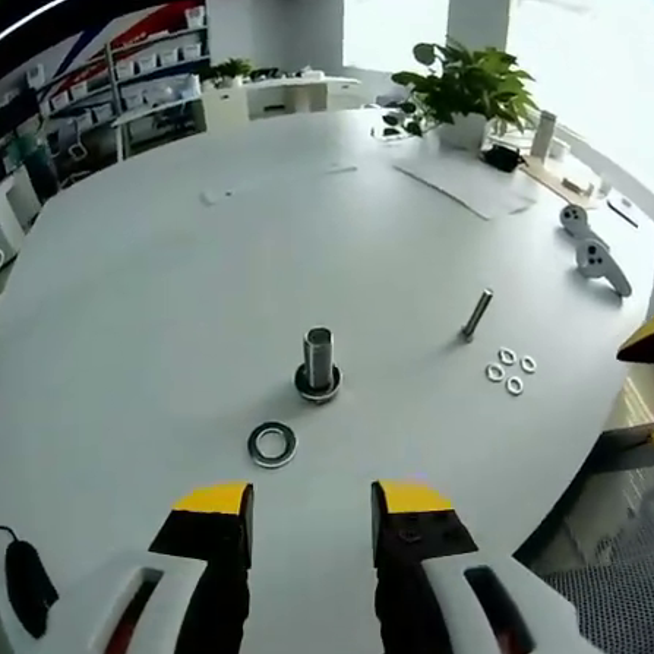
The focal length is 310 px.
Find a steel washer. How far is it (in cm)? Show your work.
Position in the image: (272, 444)
Edge pixels: (247, 445), (296, 445)
Span in the image = 296 - 247 = 49 px
Physical span ~ 3.7 cm
Distance from the camera = focal length * physical span / span in the image = 310 * 3.7 / 49 = 23.4 cm
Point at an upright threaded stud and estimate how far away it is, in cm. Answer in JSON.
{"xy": [319, 359], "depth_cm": 20.5}
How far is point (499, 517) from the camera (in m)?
0.18
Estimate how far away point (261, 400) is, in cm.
24.8
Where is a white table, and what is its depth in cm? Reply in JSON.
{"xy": [155, 286], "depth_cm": 33.7}
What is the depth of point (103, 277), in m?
0.36
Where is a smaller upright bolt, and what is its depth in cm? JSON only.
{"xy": [477, 315], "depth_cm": 25.0}
